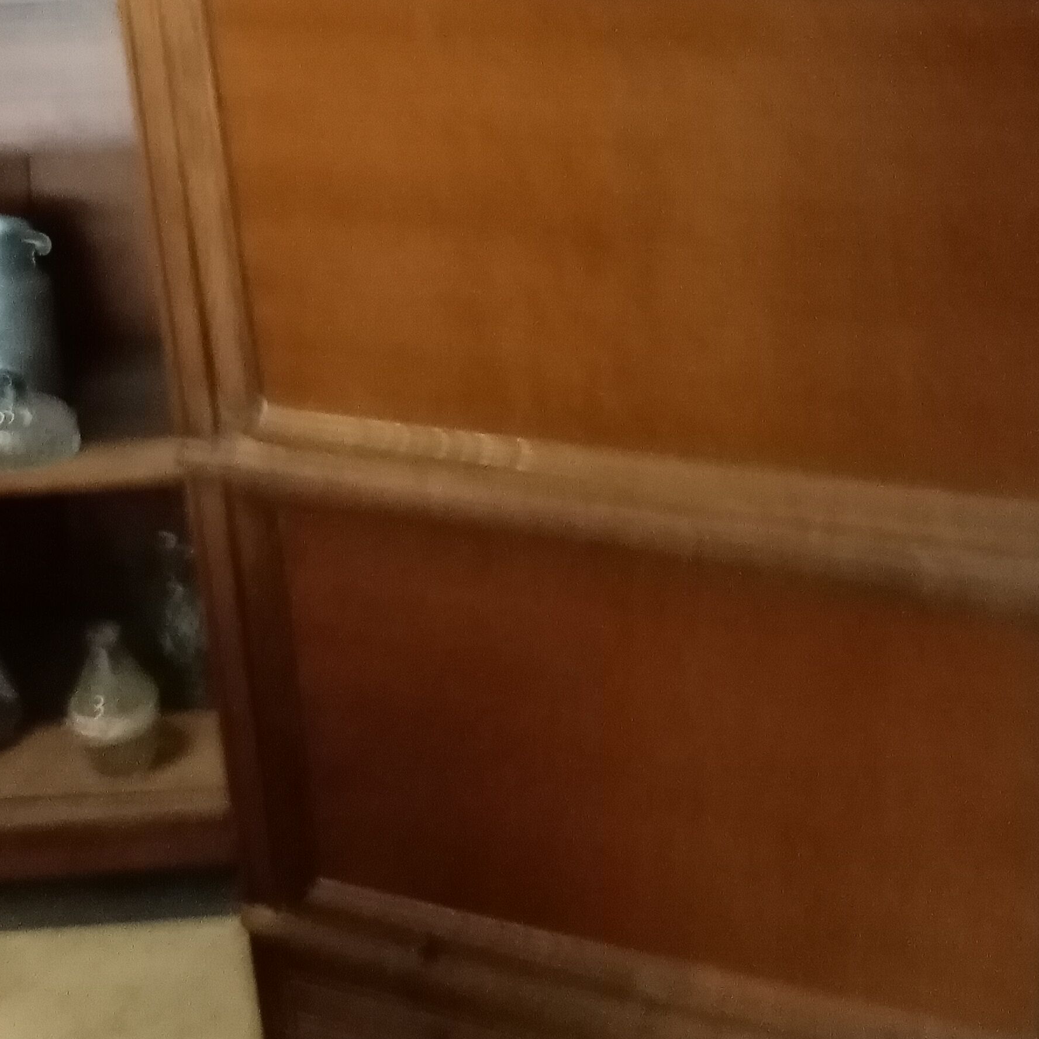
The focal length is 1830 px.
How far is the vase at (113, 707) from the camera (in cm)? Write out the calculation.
Edges: (111, 621), (111, 774)
Physical span ≈ 17.3 cm
Span in the image = 774 − 621 = 153 px
Depth = focal length × physical span ÷ span in the image = 1830 × 17.3 ÷ 153 = 206.9 cm
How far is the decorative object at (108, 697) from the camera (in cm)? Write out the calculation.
Edges: (115, 622), (107, 774)
Physical span ≈ 17.1 cm
Span in the image = √((115 − 107)² + (774 − 622)²) = 152 px
Depth = focal length × physical span ÷ span in the image = 1830 × 17.1 ÷ 152 = 205.9 cm
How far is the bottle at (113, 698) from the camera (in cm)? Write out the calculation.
Edges: (115, 623), (106, 774)
Physical span ≈ 17.0 cm
Span in the image = √((115 − 106)² + (774 − 623)²) = 151 px
Depth = focal length × physical span ÷ span in the image = 1830 × 17.0 ÷ 151 = 206.0 cm
